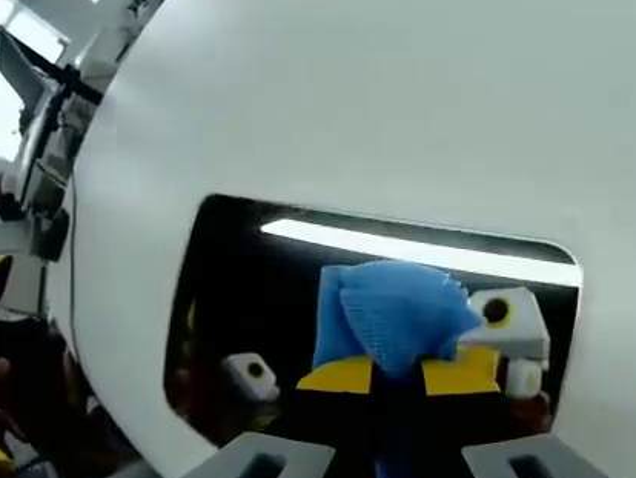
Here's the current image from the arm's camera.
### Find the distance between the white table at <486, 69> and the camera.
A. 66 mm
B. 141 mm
B. 141 mm

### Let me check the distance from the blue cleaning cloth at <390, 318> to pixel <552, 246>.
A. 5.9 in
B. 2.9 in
B. 2.9 in

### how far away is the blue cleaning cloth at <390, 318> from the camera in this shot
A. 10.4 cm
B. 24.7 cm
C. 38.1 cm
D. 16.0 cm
A. 10.4 cm

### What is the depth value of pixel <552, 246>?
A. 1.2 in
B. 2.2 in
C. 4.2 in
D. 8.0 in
C. 4.2 in

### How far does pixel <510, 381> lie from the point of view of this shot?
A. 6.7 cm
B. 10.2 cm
B. 10.2 cm

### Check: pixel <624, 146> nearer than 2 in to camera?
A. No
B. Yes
A. No

